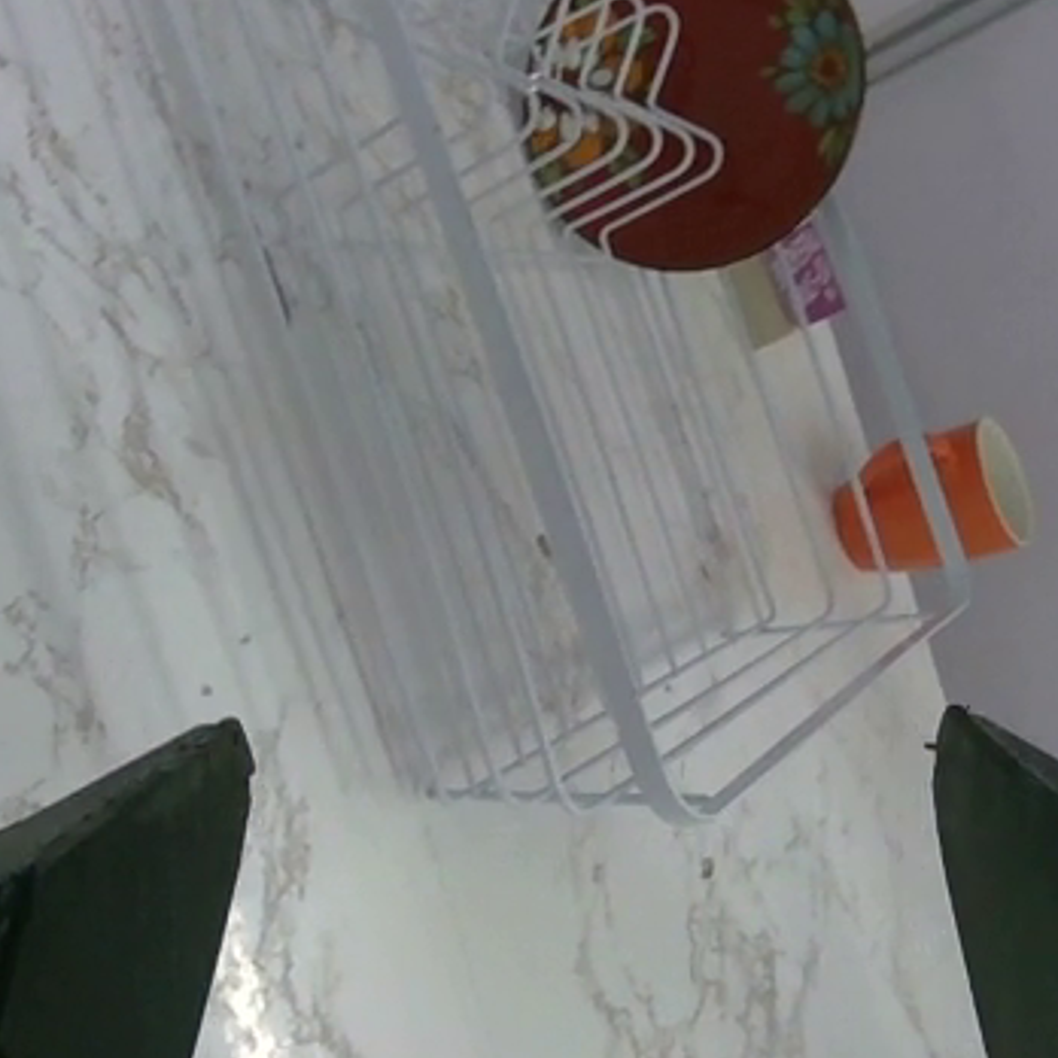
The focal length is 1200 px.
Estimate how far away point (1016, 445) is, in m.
0.85
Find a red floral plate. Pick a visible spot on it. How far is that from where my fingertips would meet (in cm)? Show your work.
Where the fingertips would meet: at (584, 743), depth ~ 14.9 cm
Red floral plate: at (746, 44), depth ~ 53.6 cm
Ahead = object depth - fingertip depth = 53.6 - 14.9 = 38.7 cm
Right of the fingertips ~ 6.9 cm
Down from the fingertips ~ -26.7 cm
Total distance = sqrt(ahead**2 + right**2 + down**2) = sqrt(38.7**2 + 6.9**2 + (-26.7)**2) = 47.5 cm
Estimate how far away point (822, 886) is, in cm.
61.9
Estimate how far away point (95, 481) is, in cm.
34.0
